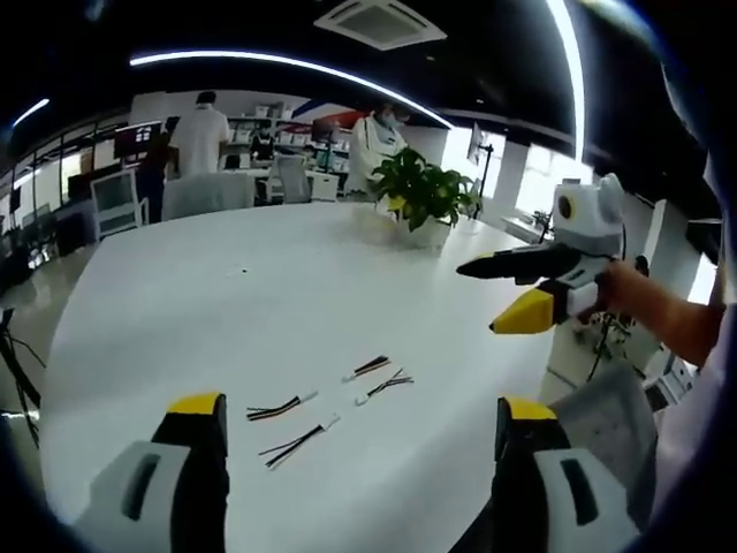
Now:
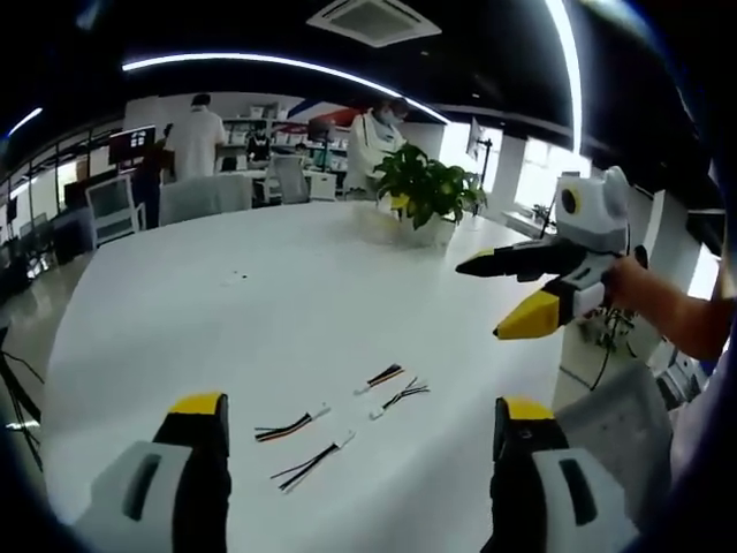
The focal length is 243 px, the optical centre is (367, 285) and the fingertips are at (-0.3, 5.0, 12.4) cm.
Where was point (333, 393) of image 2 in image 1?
[321, 379]
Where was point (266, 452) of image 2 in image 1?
[256, 430]
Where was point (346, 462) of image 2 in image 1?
[330, 444]
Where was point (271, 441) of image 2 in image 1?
[261, 421]
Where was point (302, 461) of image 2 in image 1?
[288, 440]
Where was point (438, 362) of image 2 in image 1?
[427, 356]
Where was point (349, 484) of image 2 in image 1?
[332, 464]
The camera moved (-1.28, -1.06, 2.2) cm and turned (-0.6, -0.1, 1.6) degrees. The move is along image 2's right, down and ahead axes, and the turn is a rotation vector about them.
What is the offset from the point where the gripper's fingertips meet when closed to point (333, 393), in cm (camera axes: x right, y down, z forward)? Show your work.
In image 1: (321, 379)
Lens distortion: too large to triangulate
Estimated depth: about 27.3 cm
Right of the camera: about -4.1 cm
Down from the camera: about 13.1 cm
From the fingertips = (right, down, depth) - fingertips = (-4.1, 13.1, 27.3) - (-0.3, 5.0, 12.4) = (-3.8, 8.1, 14.9) cm
Would closing now pinch that exact spot? no
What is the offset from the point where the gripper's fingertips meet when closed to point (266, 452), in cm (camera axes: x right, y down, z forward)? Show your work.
In image 1: (256, 430)
Lens distortion: too large to triangulate
Estimated depth: about 18.7 cm
Right of the camera: about -10.1 cm
Down from the camera: about 16.7 cm
From the fingertips = (right, down, depth) - fingertips = (-10.1, 16.7, 18.7) - (-0.3, 5.0, 12.4) = (-9.8, 11.7, 6.3) cm
Would closing now pinch that exact spot? no
